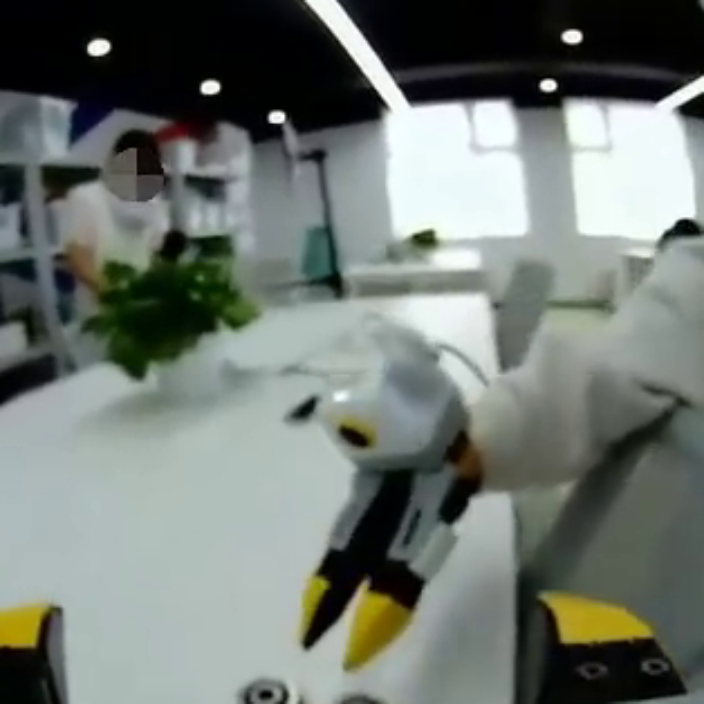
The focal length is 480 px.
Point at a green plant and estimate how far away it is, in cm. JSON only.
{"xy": [155, 312], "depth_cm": 85.8}
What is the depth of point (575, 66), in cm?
316.1
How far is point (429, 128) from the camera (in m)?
4.47
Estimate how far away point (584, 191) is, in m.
4.04
